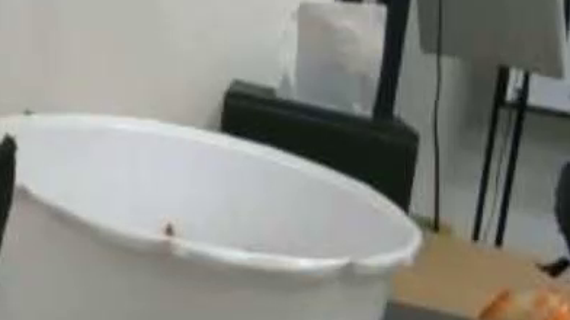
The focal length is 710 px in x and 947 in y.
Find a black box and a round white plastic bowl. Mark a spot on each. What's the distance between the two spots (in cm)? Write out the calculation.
Black box: at (372, 150), depth ≈ 71.4 cm
Round white plastic bowl: at (194, 278), depth ≈ 27.4 cm
Gap in the image plane ≈ 16.6 cm
Depth gap = 71.4 − 27.4 = 44.0 cm
Distance = √(gap in the image plane² + depth gap²) = √(16.6² + 44.0²) = 47.0 cm
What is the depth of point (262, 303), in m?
0.280
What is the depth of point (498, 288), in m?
0.684
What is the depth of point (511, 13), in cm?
184.8
